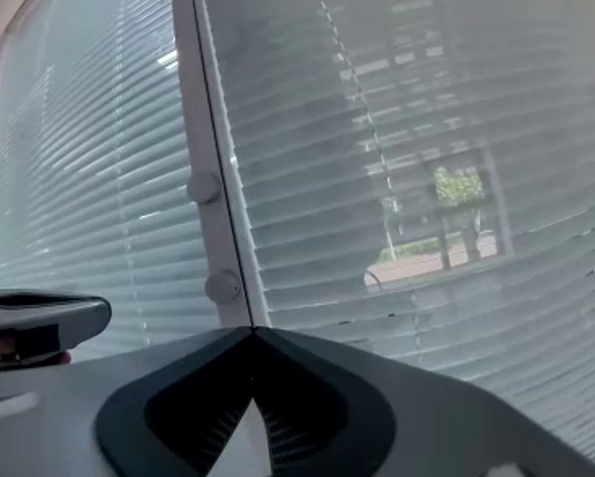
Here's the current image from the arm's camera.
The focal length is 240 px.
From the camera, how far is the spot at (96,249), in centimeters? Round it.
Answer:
It's 29 centimeters away.
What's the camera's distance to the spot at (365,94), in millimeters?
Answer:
Close to 191 millimeters.
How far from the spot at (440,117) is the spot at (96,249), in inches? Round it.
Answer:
Just about 18 inches.
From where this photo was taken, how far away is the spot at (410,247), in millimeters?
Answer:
That's 195 millimeters.
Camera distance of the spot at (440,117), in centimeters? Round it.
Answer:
It's roughly 18 centimeters from the lens.
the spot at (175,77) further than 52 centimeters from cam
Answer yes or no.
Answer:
no
